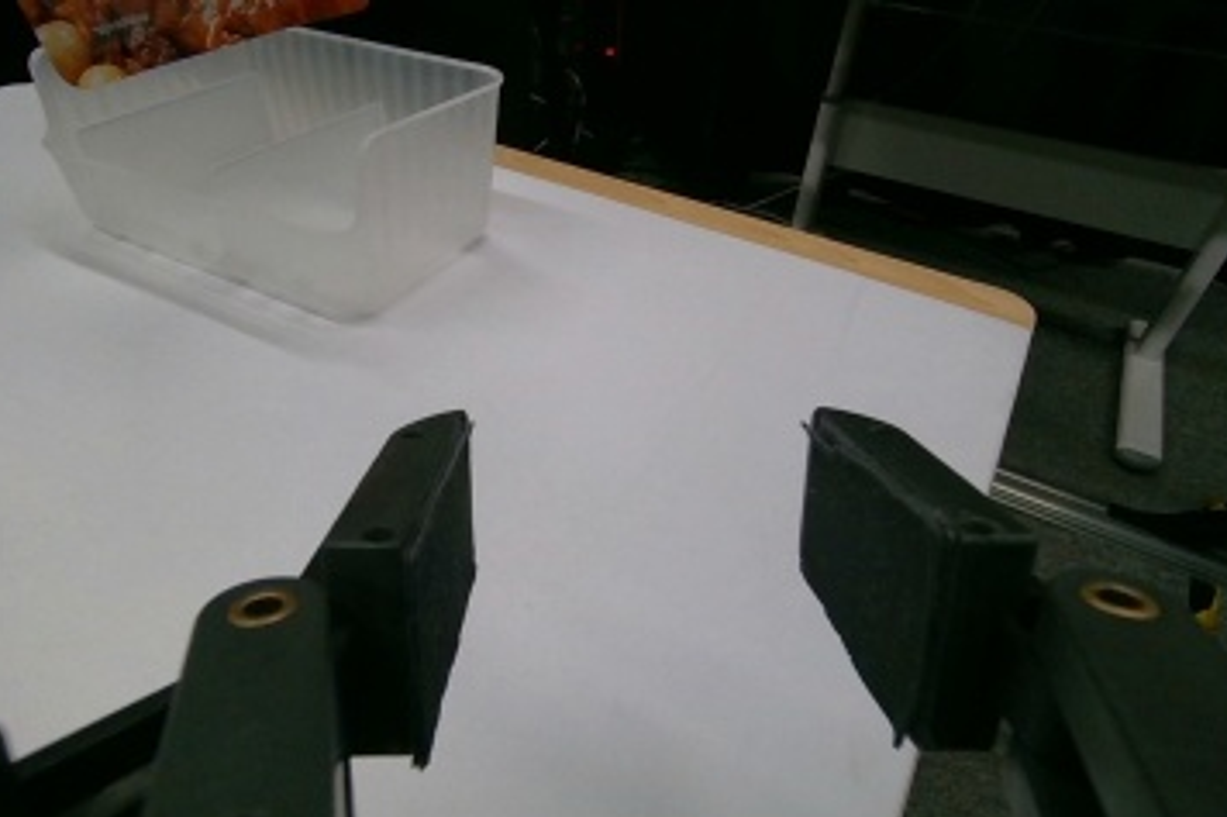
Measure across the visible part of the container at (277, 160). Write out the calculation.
Actual size: about 23.6 cm
Edge pixels: (45, 115), (487, 209)
Size in the image = sqrt((487 - 45)^2 + (209 - 115)^2) = 452 px
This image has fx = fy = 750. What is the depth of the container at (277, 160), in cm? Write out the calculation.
Depth = focal length * actual size / size in the image = 750 * 23.6 / 452 = 39.2 cm
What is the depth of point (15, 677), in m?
0.224
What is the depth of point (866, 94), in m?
1.651
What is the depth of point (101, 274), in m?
0.401
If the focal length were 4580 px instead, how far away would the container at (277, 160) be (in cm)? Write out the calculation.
Depth = focal length * actual size / size in the image = 4580 * 23.6 / 452 = 239.1 cm
